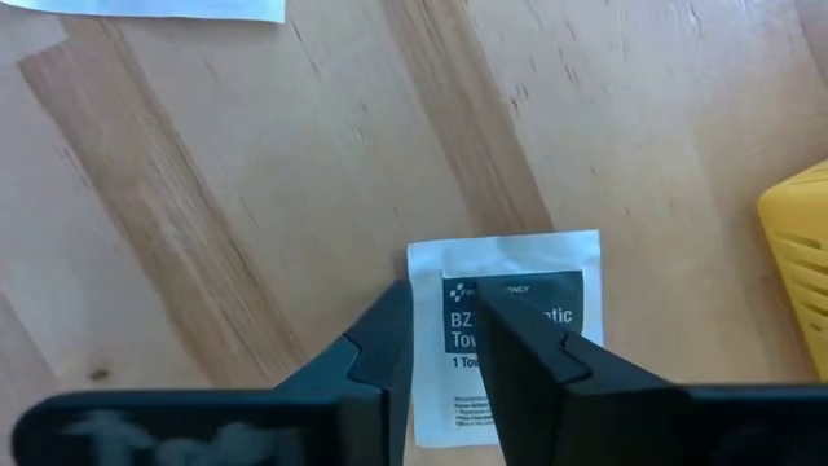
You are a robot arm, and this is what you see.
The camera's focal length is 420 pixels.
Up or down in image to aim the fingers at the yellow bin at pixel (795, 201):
Up
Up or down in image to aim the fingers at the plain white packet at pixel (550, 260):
Up
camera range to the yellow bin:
9 cm
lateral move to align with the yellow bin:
7 cm right
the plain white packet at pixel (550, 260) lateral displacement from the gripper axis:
2 cm right
